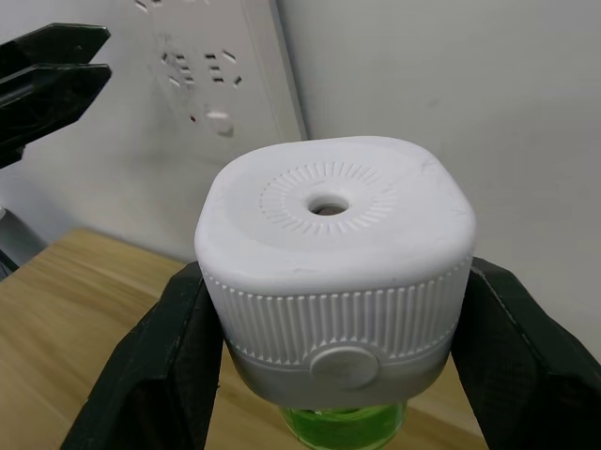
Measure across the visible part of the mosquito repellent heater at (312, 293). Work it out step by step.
True span ≈ 5.0 cm
Edges: (208, 293), (465, 293)
Span in pixels = 465 - 208 = 257 px
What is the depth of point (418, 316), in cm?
6.5
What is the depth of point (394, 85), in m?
0.193
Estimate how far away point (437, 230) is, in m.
0.065
